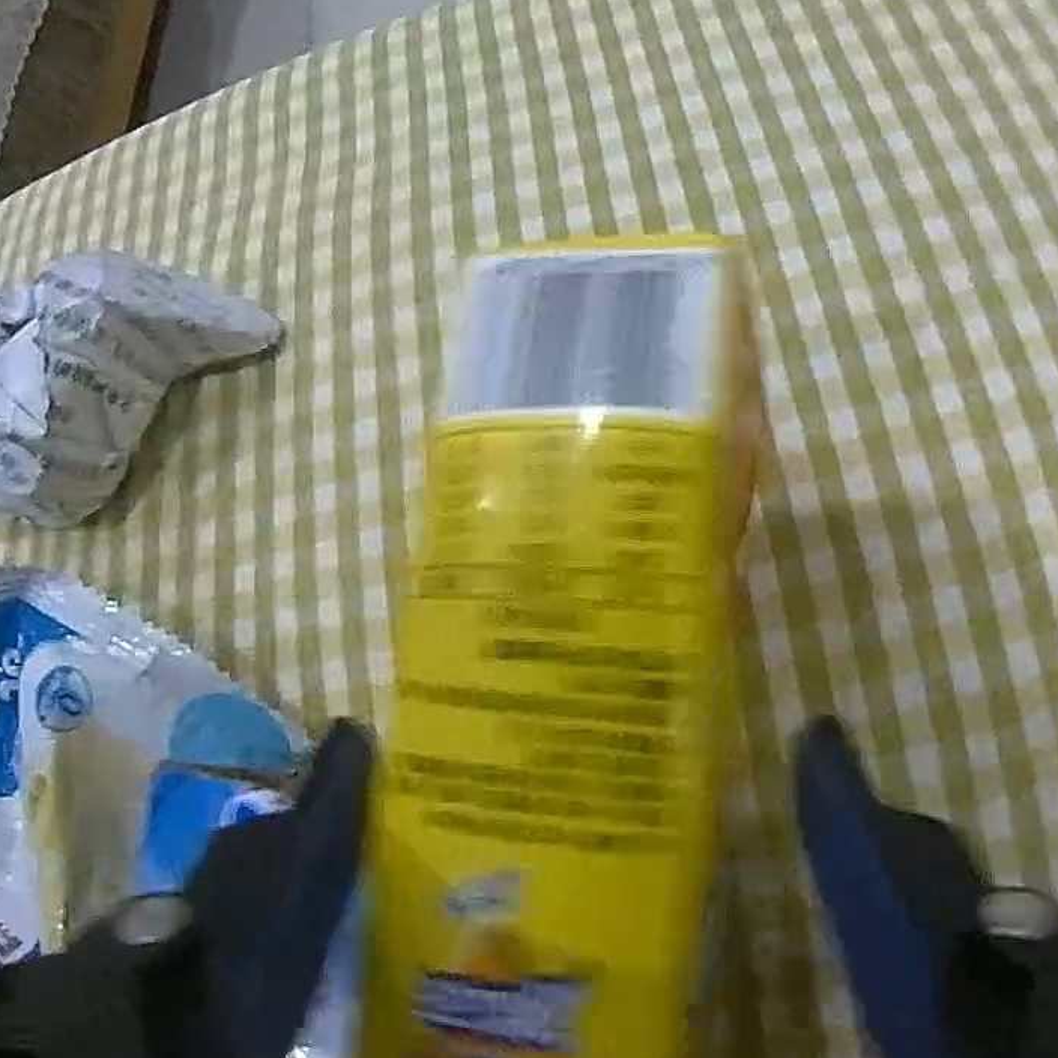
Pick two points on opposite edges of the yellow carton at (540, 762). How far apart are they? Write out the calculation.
Real size ≈ 3.5 cm
Edges: (387, 747), (716, 781)
Size in the image = √((716 - 387)² + (781 - 747)²) = 331 px
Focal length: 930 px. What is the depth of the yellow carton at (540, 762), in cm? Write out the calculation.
Distance from the camera = focal length × real size / size in the image = 930 × 3.5 / 331 = 9.8 cm
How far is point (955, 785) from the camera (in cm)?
13.3
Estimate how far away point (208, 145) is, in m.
0.234
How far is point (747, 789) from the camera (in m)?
0.141
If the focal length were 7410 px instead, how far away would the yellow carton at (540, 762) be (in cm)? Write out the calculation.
Distance from the camera = focal length × real size / size in the image = 7410 × 3.5 / 331 = 78.4 cm
